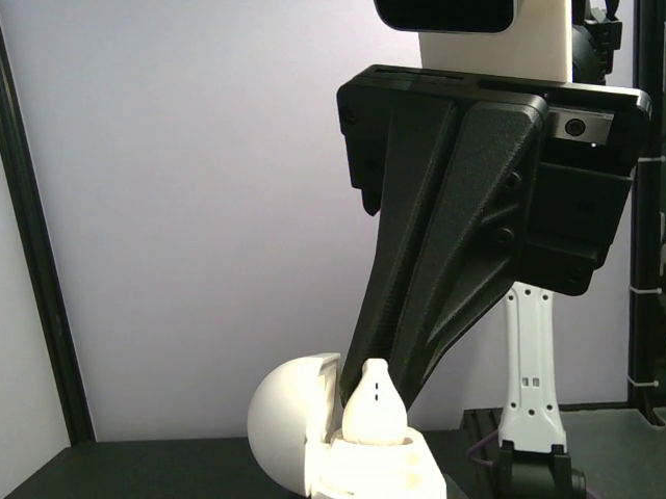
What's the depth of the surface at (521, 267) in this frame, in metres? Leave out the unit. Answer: 0.160
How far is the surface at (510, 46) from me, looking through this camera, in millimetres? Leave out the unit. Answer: 133
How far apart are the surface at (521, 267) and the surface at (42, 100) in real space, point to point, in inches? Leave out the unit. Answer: 34.8
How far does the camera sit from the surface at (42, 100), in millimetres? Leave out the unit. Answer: 800
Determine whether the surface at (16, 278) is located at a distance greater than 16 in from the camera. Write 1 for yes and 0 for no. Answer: 1
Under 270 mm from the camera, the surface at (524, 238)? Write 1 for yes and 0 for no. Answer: 1
